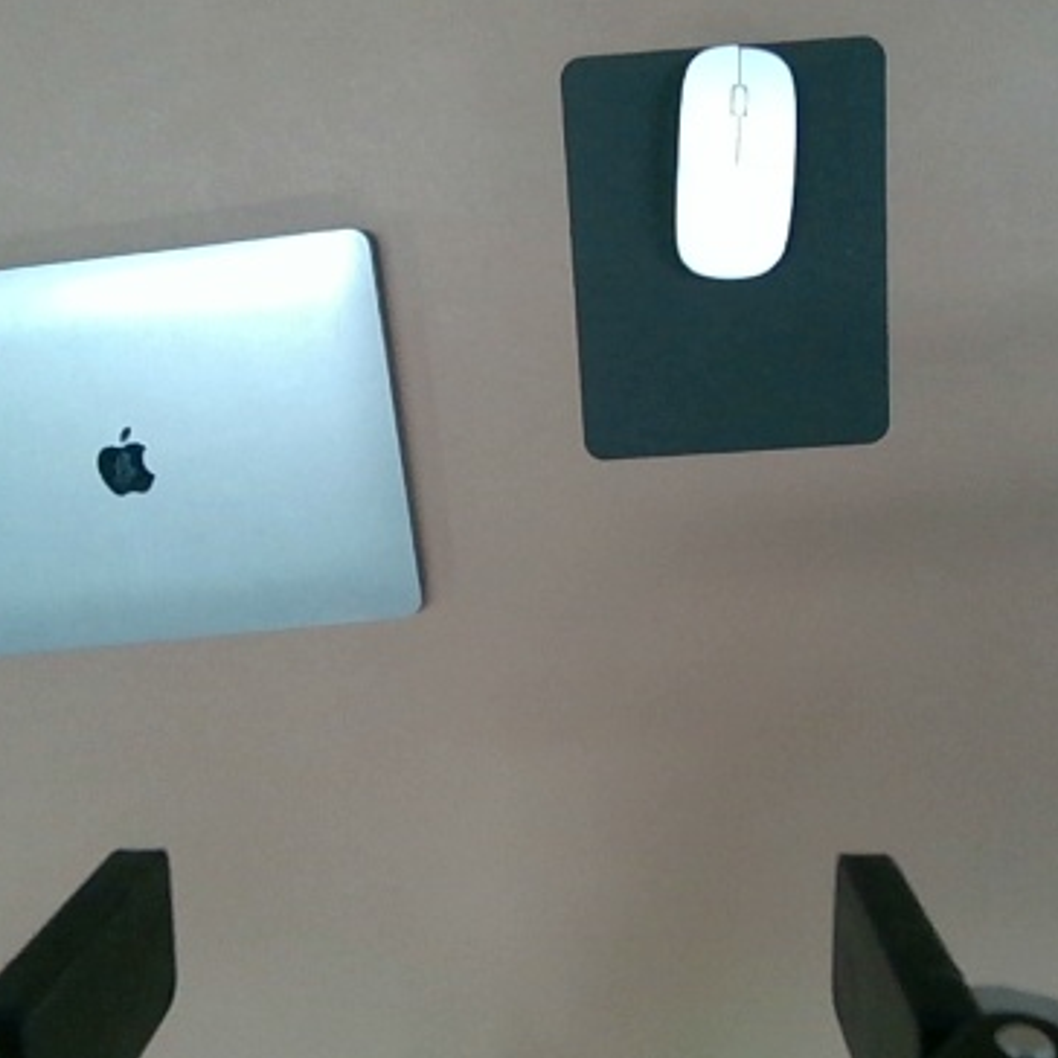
Operator: Claim one: the mouse is longer than the silver laptop. Claim two: the mouse is shorter than the silver laptop. Which one can be accepted, claim one or claim two?
Robot: Claim two
Operator: Would shifting the mouse to the left, in the camera's view, reduce its clearance from the silver laptop?
Robot: Yes
Operator: If I poke the right side of the mouse, as seen in the image, does it move closer to the silver laptop?
Robot: Yes
Operator: Reading the picture downward from its upper edge, which comes last, the silver laptop or the mouse?
Robot: The silver laptop
